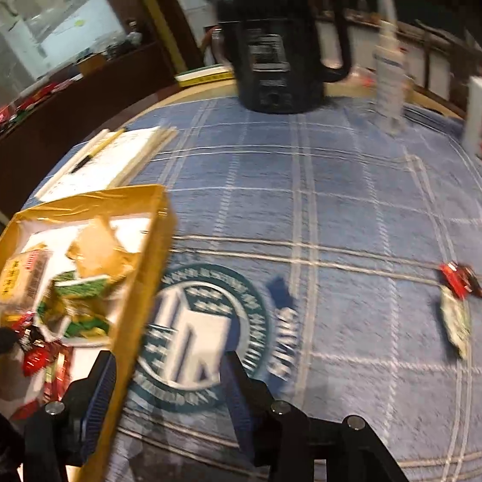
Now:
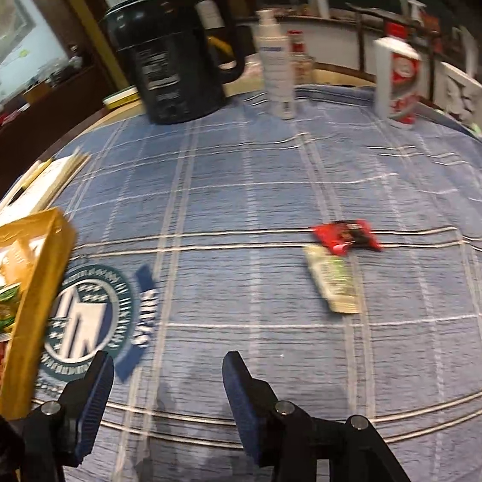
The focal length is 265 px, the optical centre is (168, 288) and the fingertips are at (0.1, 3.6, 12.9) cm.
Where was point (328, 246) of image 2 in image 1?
[452, 289]
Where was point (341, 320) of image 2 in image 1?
[456, 364]
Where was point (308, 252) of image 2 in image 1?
[440, 293]
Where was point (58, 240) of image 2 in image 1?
[163, 226]
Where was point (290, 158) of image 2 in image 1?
[406, 182]
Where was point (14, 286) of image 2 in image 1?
[99, 279]
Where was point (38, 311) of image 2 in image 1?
[136, 315]
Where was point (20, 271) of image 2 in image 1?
[104, 258]
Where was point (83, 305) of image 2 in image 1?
[196, 314]
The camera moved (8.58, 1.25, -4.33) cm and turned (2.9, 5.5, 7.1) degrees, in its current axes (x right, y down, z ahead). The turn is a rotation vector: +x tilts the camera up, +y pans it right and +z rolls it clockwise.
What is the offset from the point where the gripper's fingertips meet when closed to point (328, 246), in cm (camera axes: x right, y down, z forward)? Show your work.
Match in image 1: (452, 289)
Lens distortion: too large to triangulate
Depth by eye ≈ 17.7 cm
Right of the camera ≈ 12.5 cm
Down from the camera ≈ -3.2 cm
From the fingertips = (right, down, depth) − fingertips = (12.5, -3.2, 17.7) − (0.1, 3.6, 12.9) = (12.4, -6.8, 4.8) cm
Between the fingers? no
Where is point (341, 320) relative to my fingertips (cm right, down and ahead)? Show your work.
Match in image 1: (456, 364)
Lens distortion: too large to triangulate
Depth by eye ≈ 16.0 cm
Right of the camera ≈ 12.5 cm
Down from the camera ≈ 2.3 cm
From the fingertips = (right, down, depth) − fingertips = (12.5, 2.3, 16.0) − (0.1, 3.6, 12.9) = (12.4, -1.3, 3.1) cm
Between the fingers? no
